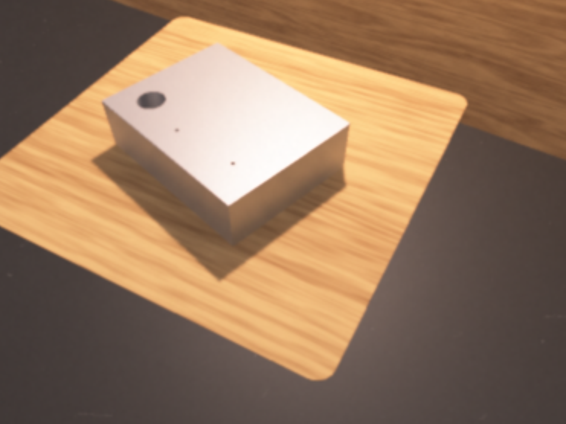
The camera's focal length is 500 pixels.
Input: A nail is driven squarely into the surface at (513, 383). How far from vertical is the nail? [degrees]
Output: 0 degrees
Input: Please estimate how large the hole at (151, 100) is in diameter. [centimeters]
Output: 3 centimeters
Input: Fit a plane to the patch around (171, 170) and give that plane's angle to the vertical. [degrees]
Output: 1 degree
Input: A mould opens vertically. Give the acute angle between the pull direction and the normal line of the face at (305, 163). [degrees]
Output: 89 degrees
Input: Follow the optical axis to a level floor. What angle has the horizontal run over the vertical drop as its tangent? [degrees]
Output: 42 degrees
